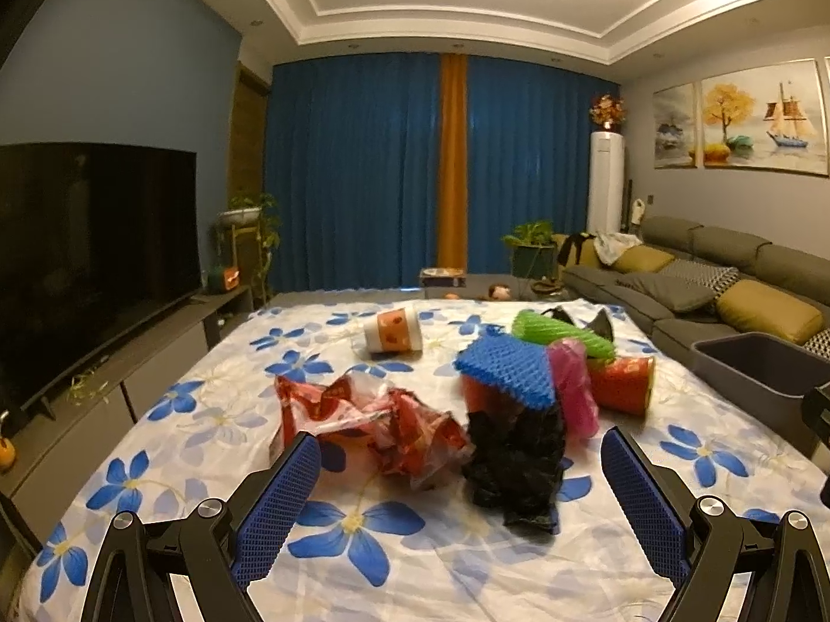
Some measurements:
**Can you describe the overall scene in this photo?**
A living room is seen from behind two dark grippers, with a flower-patterned cloth covering a surface in front of them. Crumpled wrappers, netting and other odds and ends lie on the cloth. A television, curtains, a sofa and wall pictures surround it.

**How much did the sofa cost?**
The photo can't tell us what the sofa cost.

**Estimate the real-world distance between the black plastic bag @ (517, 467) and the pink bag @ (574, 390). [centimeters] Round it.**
10

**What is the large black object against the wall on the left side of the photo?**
A television

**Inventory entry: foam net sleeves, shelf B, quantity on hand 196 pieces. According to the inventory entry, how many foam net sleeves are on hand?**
The entry lists 196 pieces on hand.

